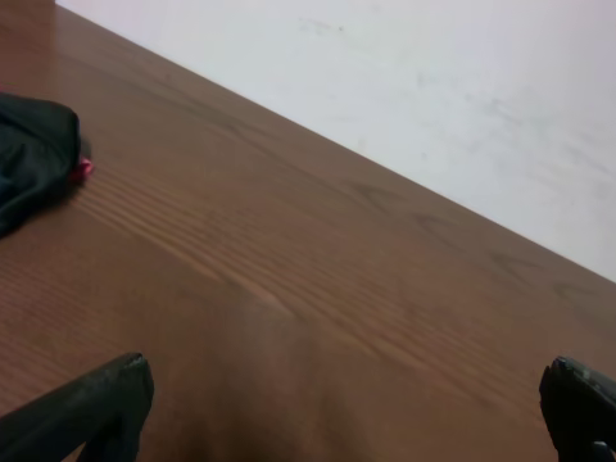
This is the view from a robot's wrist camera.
depth check: pixel <542, 164> vs pixel <105, 344>, which is farther
pixel <542, 164>

How far away from the viewer does pixel <457, 99> sit, in m?
about 0.542 m

How far is pixel <547, 105> from me, looking through this camera, in m?
about 0.511 m

Quick one: depth of pixel <564, 289>, in m?
about 0.518 m

Report the depth value at pixel <561, 443>. Measure in m.
about 0.083 m

How far is pixel <517, 50> from me, looking through this camera, in m?
about 0.493 m

How far apart, point to point, are pixel <561, 443> and pixel <547, 105>, in m?
about 0.541 m

